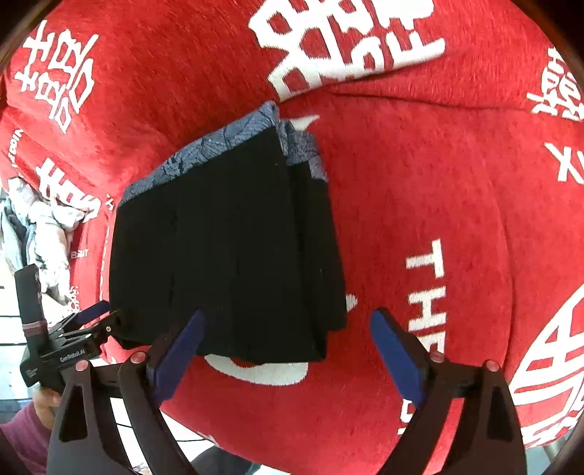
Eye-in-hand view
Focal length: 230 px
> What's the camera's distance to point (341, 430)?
15.4 cm
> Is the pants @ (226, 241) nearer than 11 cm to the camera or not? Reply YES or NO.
NO
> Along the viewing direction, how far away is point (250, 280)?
14.4 cm
